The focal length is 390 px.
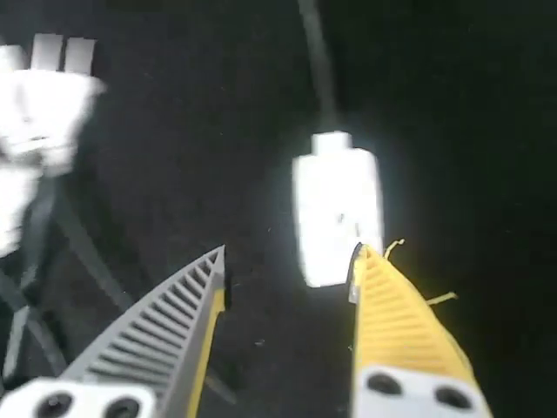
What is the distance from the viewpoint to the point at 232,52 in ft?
0.55

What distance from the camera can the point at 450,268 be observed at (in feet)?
0.56

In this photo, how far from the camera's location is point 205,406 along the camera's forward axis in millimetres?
180

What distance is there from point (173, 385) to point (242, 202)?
0.330ft

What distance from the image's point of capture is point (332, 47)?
166 mm

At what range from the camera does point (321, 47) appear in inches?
6.55

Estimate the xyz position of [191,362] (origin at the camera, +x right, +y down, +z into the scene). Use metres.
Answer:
(-0.017, 0.036, 0.090)

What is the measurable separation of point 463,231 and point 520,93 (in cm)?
6.1

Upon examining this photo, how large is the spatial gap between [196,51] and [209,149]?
0.135 feet

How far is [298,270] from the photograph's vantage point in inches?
6.83

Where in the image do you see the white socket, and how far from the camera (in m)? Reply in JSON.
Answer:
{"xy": [337, 209], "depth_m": 0.171}

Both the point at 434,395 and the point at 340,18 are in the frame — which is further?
the point at 340,18

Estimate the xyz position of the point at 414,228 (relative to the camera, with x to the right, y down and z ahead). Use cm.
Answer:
(6.3, 1.1, 17.1)

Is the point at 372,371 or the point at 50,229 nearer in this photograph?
the point at 372,371

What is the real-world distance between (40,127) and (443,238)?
0.558 feet

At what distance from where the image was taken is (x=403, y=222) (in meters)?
0.17

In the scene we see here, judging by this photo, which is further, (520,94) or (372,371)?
(520,94)

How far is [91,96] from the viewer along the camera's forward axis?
0.17 m
